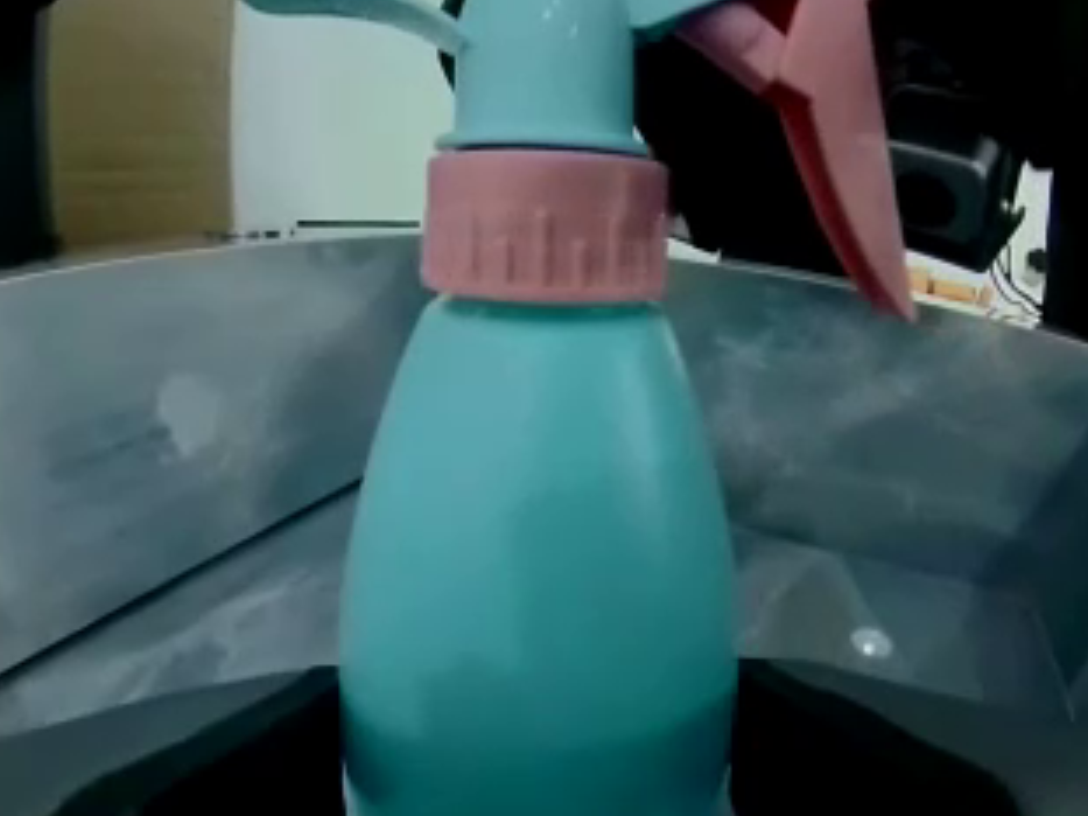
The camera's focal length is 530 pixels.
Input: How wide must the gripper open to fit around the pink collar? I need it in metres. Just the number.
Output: 0.018
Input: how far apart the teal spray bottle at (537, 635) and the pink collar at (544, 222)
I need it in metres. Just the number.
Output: 0.048
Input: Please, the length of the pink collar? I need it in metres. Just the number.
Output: 0.030
